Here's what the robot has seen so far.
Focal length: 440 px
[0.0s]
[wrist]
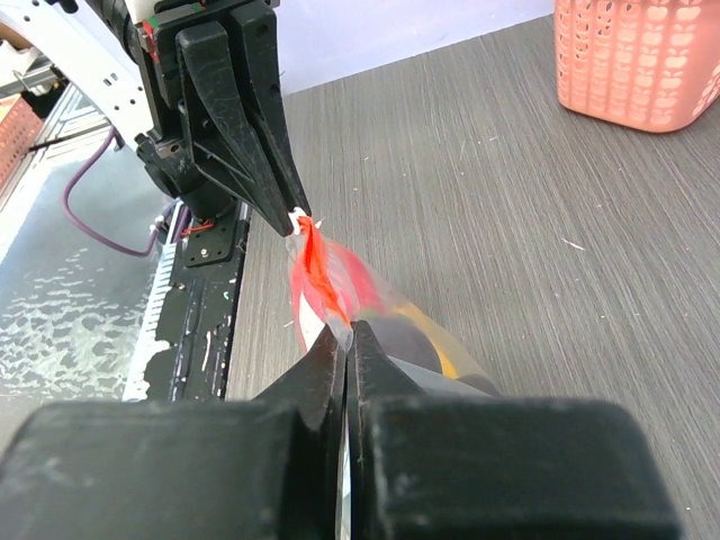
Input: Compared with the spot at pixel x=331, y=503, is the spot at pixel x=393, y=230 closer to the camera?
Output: No.
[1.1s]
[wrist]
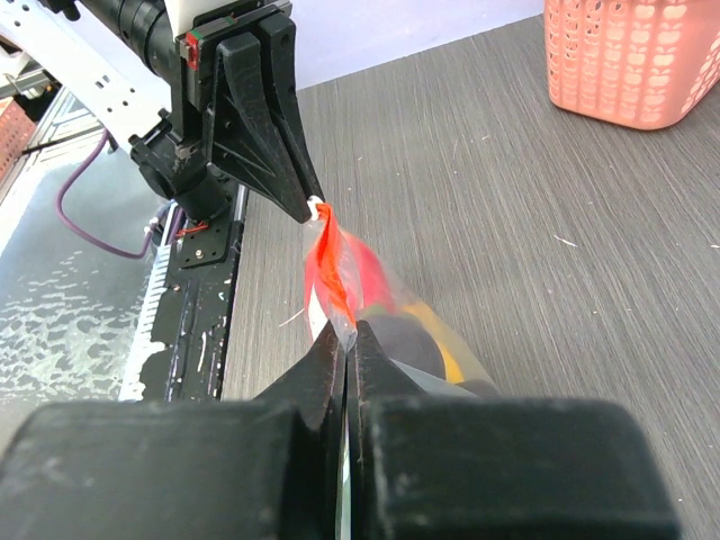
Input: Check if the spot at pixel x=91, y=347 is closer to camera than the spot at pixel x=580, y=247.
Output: No.
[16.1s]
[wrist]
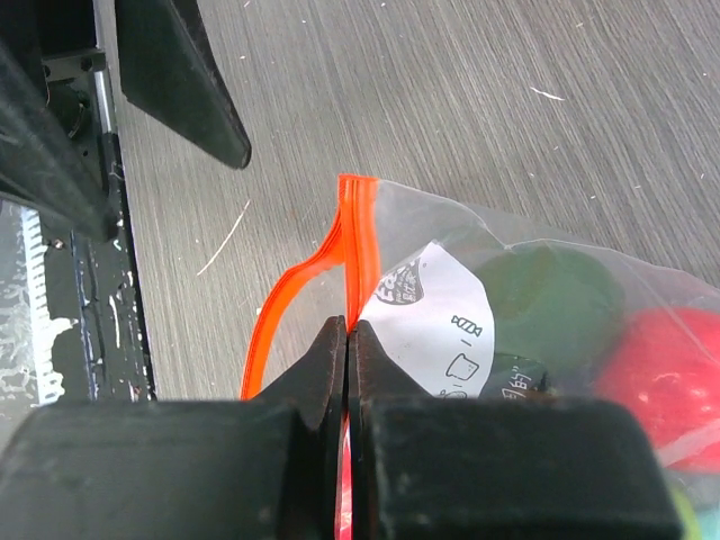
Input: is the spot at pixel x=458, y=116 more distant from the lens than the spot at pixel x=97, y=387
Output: No.
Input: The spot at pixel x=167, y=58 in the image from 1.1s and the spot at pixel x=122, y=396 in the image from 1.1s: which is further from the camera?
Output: spot at pixel x=122, y=396 in the image from 1.1s
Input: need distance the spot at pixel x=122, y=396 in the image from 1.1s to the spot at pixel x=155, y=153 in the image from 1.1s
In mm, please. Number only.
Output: 281
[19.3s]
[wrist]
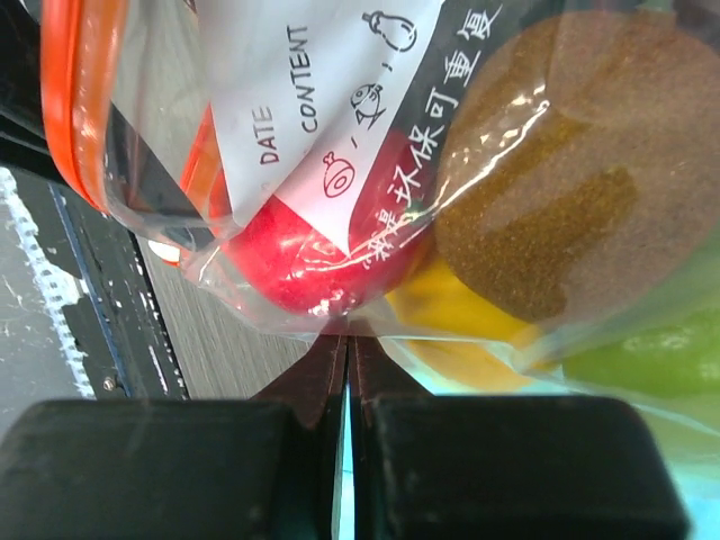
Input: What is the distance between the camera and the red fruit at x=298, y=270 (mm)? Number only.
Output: 109
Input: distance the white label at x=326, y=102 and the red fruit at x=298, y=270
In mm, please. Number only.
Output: 40
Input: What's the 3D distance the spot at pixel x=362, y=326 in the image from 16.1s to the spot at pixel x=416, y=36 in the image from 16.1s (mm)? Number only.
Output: 310
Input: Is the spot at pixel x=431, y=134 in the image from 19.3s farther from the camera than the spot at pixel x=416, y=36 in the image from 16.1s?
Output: No.
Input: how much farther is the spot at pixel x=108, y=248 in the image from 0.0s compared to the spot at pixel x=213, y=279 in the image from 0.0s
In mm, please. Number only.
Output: 106
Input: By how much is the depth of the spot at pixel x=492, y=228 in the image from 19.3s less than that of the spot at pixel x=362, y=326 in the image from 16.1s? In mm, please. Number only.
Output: 36
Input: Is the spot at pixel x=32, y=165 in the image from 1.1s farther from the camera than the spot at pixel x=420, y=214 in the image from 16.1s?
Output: Yes.
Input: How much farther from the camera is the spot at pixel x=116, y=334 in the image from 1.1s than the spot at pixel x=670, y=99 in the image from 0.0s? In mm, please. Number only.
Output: 122
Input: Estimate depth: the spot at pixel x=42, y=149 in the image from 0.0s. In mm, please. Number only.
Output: 947
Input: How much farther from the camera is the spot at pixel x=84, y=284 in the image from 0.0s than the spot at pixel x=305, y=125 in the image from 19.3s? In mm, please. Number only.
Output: 538
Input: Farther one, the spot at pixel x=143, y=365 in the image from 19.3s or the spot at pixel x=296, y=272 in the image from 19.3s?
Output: spot at pixel x=143, y=365 in the image from 19.3s
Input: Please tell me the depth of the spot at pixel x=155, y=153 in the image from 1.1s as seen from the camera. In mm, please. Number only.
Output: 506
